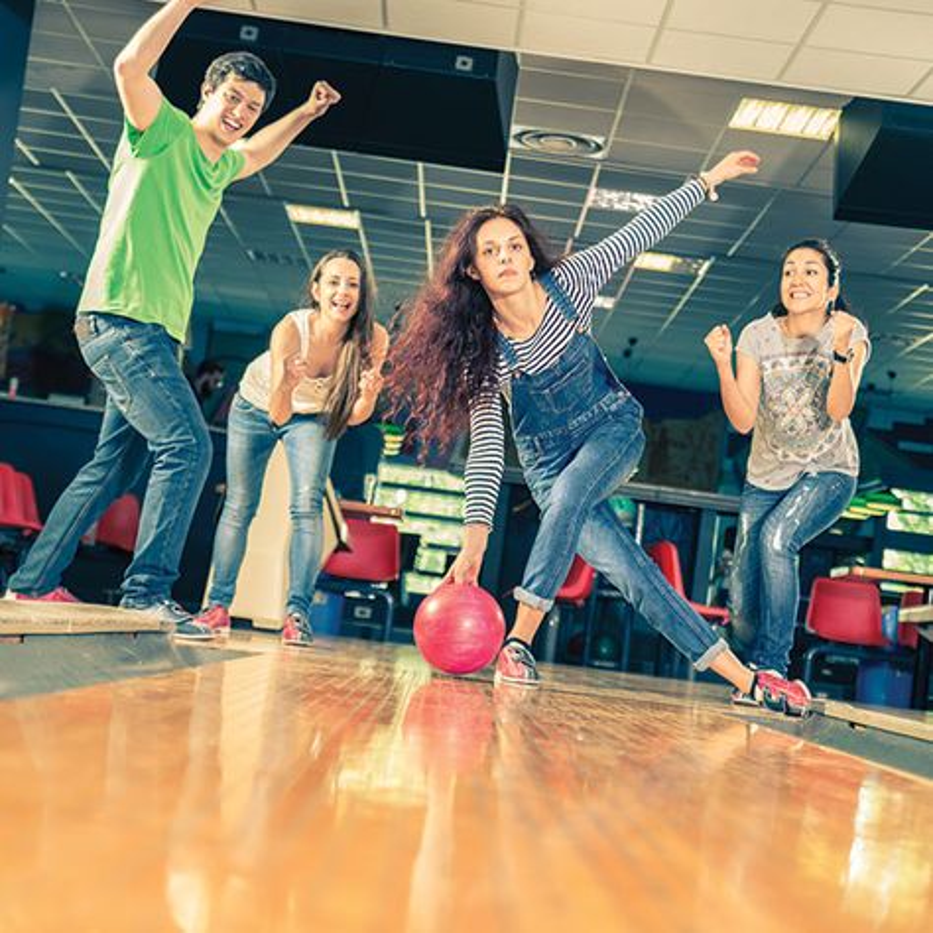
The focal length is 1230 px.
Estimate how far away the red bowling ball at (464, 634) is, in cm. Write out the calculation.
Edges: (459, 583), (459, 675)
True span ≈ 21.1 cm
Apparent span = 675 − 583 = 92 px
Distance from the camera = focal length × true span ÷ apparent span = 1230 × 21.1 ÷ 92 = 282.1 cm
